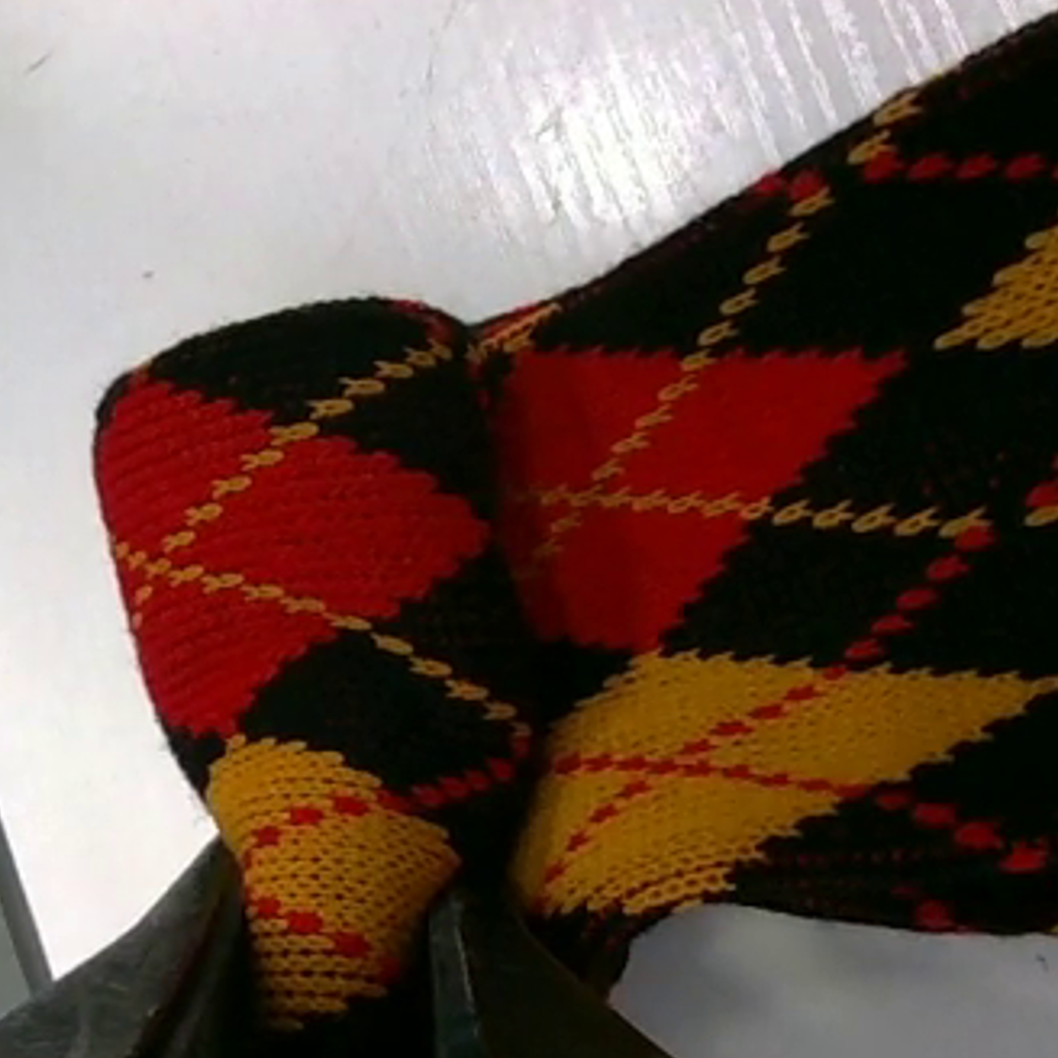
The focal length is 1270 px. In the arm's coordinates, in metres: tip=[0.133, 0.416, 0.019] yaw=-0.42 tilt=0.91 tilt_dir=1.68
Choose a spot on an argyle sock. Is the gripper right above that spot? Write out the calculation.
Argyle sock: pixel (914, 553)
Spot straight below the gripper: (403, 834)
Gap right in the picture: about 0.060 m
Gap up in the picture: about 0.035 m
Picture right, in the arm's axes = (cos(yaw), sin(yaw)) = (cos(-0.42), sin(-0.42)) = (0.913, -0.408)
Picture up, in the arm's axes = (-sin(yaw), cos(yaw)) = (0.408, 0.913)
Move = gap right * picture right + gap up * picture up = 0.060 * (0.913, -0.408) + 0.035 * (0.408, 0.913) = (0.069, 0.007) m
New position = tip + move = (0.133, 0.416) + (0.069, 0.007) = (0.202, 0.423) m
Length of the move = sqrt(0.069^2 + 0.007^2) = 0.069 m
Lined up (within 0.02 m)? 0.069 >= 0.02, so no
